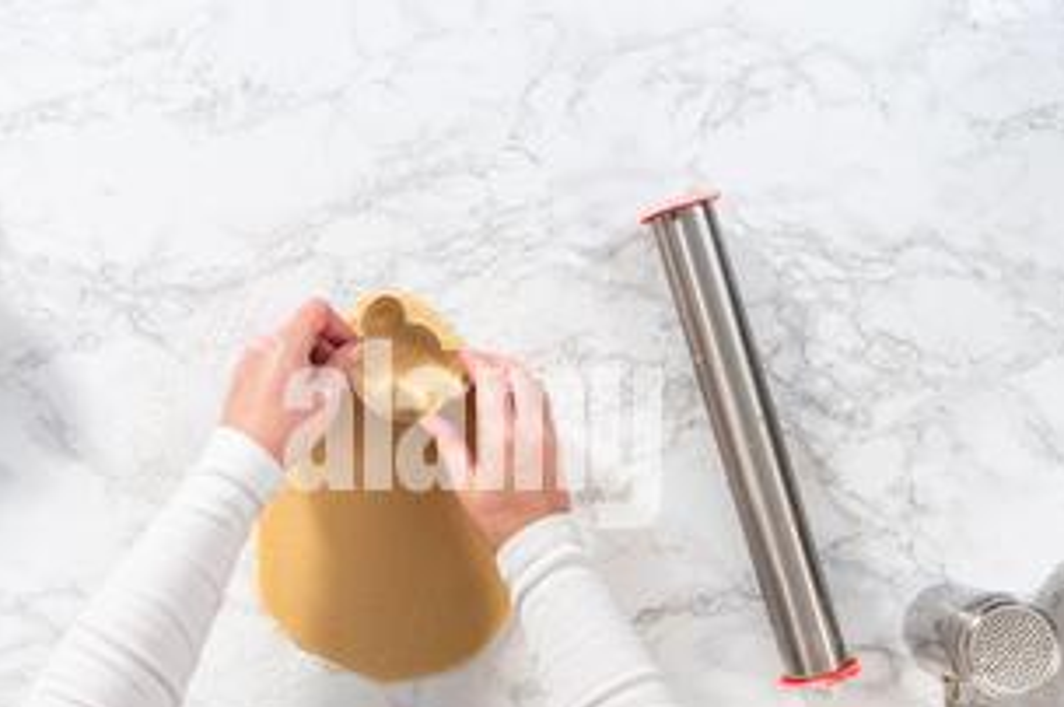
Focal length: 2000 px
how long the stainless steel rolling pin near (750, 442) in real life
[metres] close to 0.42 metres
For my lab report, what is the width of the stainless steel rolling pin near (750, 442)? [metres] I'd say 0.05 metres.
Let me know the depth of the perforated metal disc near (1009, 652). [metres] It's roughly 1.65 metres from the lens.
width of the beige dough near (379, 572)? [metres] About 0.21 metres.
